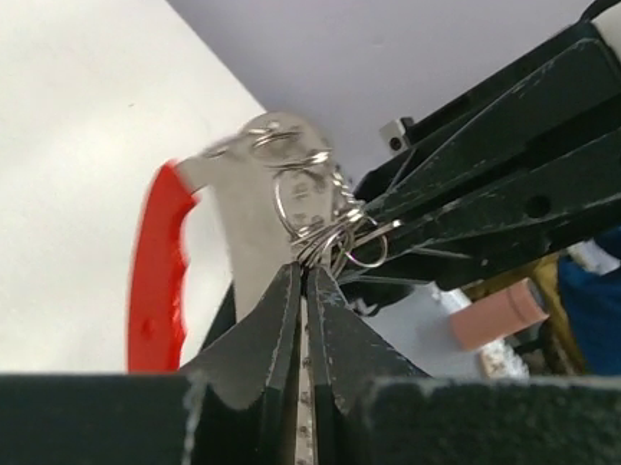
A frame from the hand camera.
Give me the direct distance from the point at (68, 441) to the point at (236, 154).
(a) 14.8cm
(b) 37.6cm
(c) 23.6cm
a
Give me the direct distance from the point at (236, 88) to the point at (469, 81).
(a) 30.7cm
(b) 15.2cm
a
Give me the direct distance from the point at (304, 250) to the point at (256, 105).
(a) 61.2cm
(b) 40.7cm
a
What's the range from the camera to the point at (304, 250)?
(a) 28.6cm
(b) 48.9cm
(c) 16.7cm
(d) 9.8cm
c
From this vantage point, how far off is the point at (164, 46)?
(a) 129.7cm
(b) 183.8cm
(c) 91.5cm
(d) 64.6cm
d
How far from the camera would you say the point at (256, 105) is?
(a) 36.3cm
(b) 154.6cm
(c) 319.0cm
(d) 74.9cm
d
